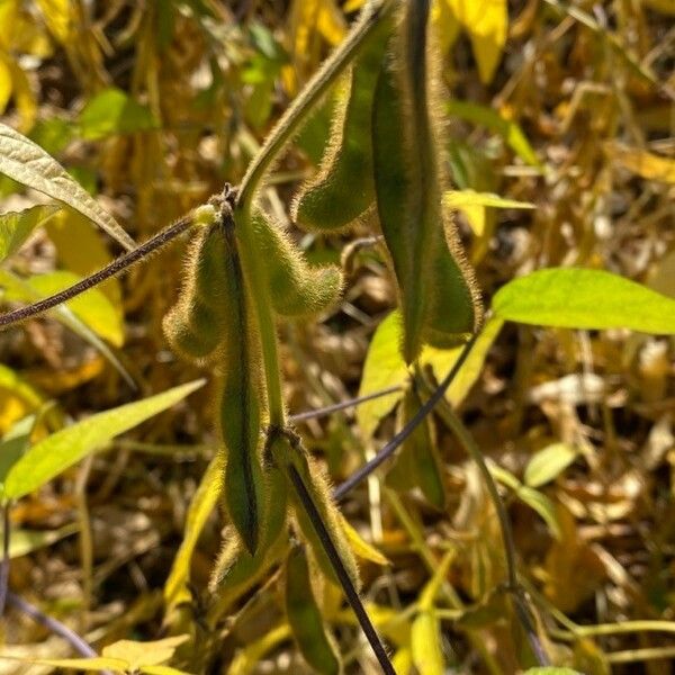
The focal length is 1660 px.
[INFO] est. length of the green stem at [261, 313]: 3.6 centimetres
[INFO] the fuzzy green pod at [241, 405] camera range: 27.0 centimetres
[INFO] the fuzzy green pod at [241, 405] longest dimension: 5.4 centimetres
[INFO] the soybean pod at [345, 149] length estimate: 3.4 centimetres
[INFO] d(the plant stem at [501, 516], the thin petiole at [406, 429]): 2.8 centimetres
